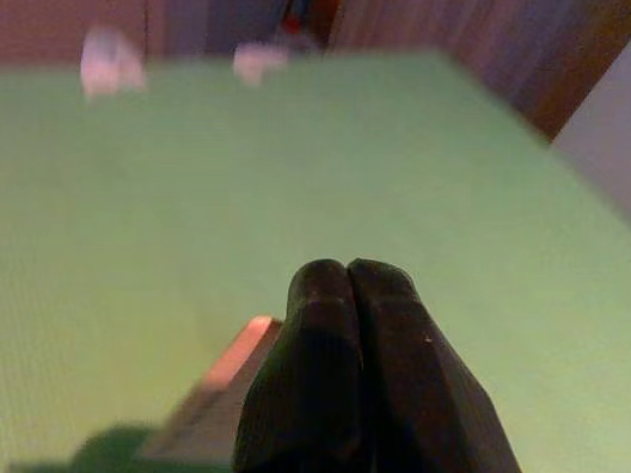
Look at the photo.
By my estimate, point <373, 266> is 93 millimeters from the camera.
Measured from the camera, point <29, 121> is 318 millimeters away.
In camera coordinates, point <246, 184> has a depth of 322 millimeters.
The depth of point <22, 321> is 225 millimeters.
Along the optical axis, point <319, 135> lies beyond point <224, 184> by 60 millimeters.
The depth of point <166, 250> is 272 millimeters.
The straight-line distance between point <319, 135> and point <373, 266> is 296 millimeters.
